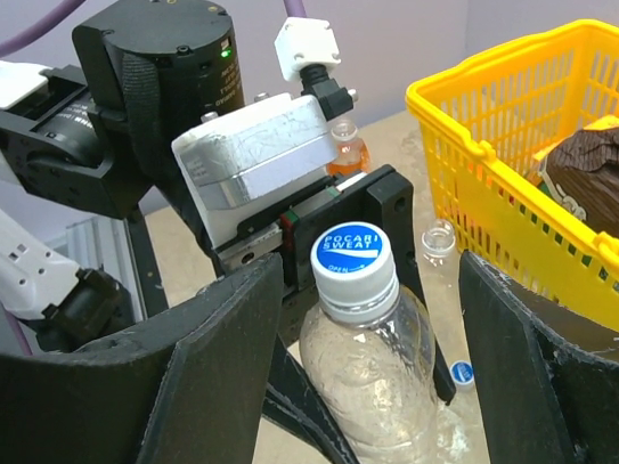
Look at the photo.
(1) To get the bottle cap @ (461, 371) centred in the shot as soon as possible, should the camera turn left or right?
Solution: Right.
(2) If a photographer sorted just the bottle cap @ (461, 371) and the small white cap @ (352, 258) into near and far layers, would the bottle cap @ (461, 371) go in the foreground or the background?
Solution: The background.
(3) A horizontal line sweeps up the photo from the bottom edge. Which of the orange bottle @ (352, 160) or the wet bottle @ (367, 338) does it touch first?
Solution: The wet bottle.
(4) Would it be incorrect to say the orange bottle @ (352, 160) sits farther from the lens than the wet bottle @ (367, 338)?
Solution: No.
(5) In standard image coordinates, where y grows downward, which of the small white cap @ (352, 258) or the bottle cap @ (461, 371) has the larger y value?
Solution: The bottle cap.
(6) With y pointing up, when moving the mouse from the orange bottle @ (352, 160) to the bottle cap @ (461, 371), is the vertical offset negative or positive?
Solution: Negative.
